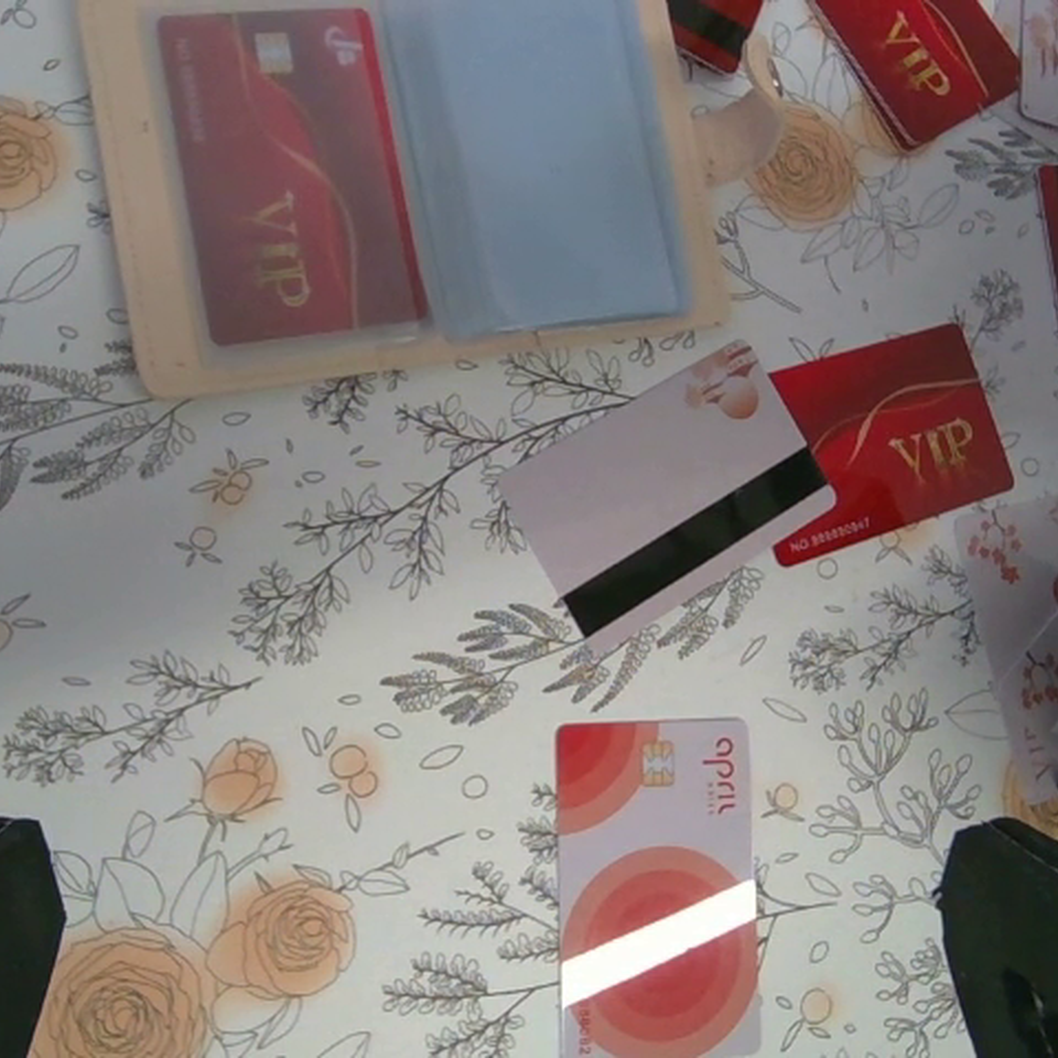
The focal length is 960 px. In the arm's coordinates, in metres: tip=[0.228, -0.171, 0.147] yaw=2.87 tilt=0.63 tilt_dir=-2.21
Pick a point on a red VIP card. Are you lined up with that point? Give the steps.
Red VIP card: at (891, 413)
Where the gripper would land if it went straight down: (357, 754)
Gap right in the image ~ 0.156 m
Gap up in the image ~ 0.093 m
Image right, in the arm's axes = (cos(yaw), sin(yaw)) = (cos(2.87), sin(2.87)) = (-0.963, 0.268)
Image up, in the arm's axes = (-sin(yaw), cos(yaw)) = (-0.268, -0.963)
Move = gap right * image right + gap up * image up = 0.156 * (-0.963, 0.268) + 0.093 * (-0.268, -0.963) = (-0.175, -0.048) m
New position = tip + move = (0.228, -0.171) + (-0.175, -0.048) = (0.053, -0.219) m
Length of the move = sqrt((-0.175)**2 + (-0.048)**2) = 0.181 m
Lined up (within 0.02 m)? 0.181 >= 0.02, so no
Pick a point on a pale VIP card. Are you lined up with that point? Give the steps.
Pale VIP card: at (657, 935)
Where the gripper would land if it went straight down: (357, 754)
Gap right in the image ~ 0.077 m
Gap up in the image ~ -0.048 m
Image right, in the arm's axes = (cos(yaw), sin(yaw)) = (cos(2.87), sin(2.87)) = (-0.963, 0.268)
Image up, in the arm's axes = (-sin(yaw), cos(yaw)) = (-0.268, -0.963)
Move = gap right * image right + gap up * image up = 0.077 * (-0.963, 0.268) + (-0.048) * (-0.268, -0.963) = (-0.061, 0.067) m
New position = tip + move = (0.228, -0.171) + (-0.061, 0.067) = (0.167, -0.104) m
Length of the move = sqrt((-0.061)**2 + 0.067**2) = 0.091 m
Lined up (within 0.02 m)? 0.091 >= 0.02, so no
